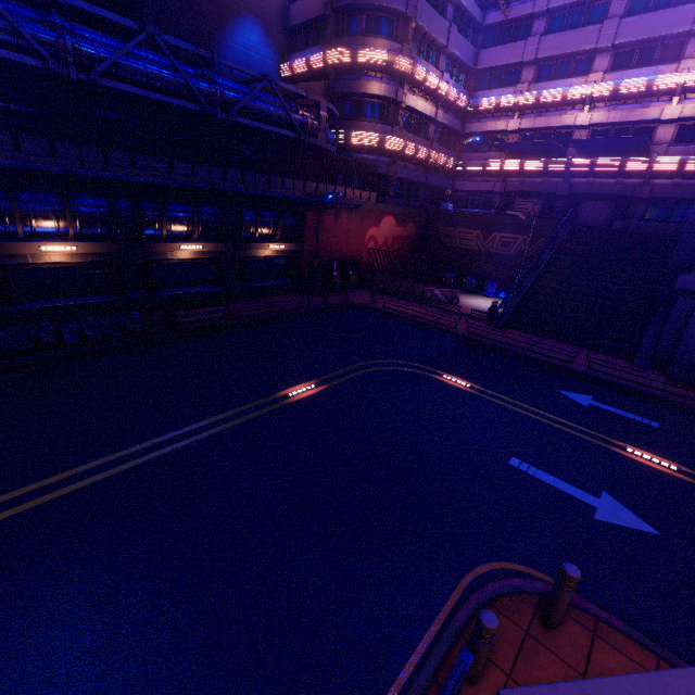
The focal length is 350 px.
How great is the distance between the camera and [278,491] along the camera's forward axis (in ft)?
23.2

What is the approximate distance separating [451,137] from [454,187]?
421 centimetres

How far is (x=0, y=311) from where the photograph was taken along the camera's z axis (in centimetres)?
1275

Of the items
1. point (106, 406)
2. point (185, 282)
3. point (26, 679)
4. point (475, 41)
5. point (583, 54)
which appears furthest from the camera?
point (475, 41)

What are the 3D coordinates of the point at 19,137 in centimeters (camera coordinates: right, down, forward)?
(-1117, -715, 1182)

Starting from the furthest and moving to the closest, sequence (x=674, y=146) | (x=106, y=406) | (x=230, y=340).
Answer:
(x=674, y=146) > (x=230, y=340) > (x=106, y=406)

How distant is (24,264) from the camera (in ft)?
43.5

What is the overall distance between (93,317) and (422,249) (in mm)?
26293

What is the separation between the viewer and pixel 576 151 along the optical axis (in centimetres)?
2623

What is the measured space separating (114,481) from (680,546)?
11.1 metres

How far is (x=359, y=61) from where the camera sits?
22844 mm

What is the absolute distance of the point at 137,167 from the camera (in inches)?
571

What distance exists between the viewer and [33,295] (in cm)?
1393

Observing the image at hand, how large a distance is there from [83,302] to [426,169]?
26867mm

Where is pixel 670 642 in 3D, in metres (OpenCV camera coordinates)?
(4.71, 4.30, 5.07)

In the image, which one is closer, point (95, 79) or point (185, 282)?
point (95, 79)

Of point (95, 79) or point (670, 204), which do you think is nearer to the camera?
point (95, 79)

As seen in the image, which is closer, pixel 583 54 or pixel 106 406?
pixel 106 406

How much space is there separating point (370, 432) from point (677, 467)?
25.8ft

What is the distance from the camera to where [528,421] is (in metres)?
10.5

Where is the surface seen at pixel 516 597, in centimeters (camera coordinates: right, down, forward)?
(257, 380, 528)

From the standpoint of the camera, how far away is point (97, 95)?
510 inches

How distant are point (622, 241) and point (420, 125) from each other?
17.2 metres
